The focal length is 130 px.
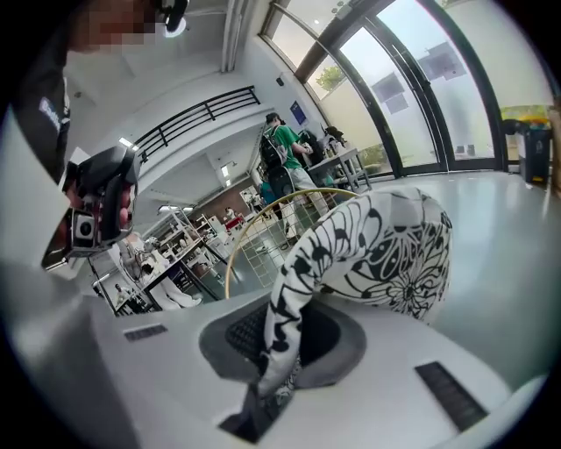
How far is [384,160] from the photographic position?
1.734 meters

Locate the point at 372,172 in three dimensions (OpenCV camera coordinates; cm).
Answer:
(158.0, -92.4, 206.6)

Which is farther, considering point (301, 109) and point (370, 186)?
point (301, 109)

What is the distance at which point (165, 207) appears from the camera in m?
3.485

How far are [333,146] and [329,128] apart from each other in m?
0.530

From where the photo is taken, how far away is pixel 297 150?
1556 mm

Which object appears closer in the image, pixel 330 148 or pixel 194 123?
pixel 330 148

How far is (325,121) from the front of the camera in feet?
6.911

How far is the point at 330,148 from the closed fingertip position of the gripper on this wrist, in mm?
2028

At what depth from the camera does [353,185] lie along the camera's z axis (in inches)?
55.68

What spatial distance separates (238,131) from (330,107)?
76.84 inches

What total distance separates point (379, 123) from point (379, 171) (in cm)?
81.7

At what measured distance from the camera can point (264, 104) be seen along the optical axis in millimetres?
2505

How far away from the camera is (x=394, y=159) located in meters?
1.534

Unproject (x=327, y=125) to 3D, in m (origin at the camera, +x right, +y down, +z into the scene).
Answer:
(0.803, -1.861, 2.127)

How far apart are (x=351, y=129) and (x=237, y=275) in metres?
3.112

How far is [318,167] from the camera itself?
1.670m

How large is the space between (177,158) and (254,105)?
2271mm

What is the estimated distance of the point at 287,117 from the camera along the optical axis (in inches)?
97.34

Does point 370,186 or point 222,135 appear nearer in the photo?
point 370,186

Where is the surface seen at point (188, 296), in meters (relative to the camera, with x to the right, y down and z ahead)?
(-1.384, 1.052, 1.477)

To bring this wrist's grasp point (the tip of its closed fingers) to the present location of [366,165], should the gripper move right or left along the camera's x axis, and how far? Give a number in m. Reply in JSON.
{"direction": "right", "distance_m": 1.498}

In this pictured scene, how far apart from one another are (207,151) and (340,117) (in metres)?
2.829

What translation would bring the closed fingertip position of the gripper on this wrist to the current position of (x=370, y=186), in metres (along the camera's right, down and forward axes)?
(1.120, -0.533, 1.416)
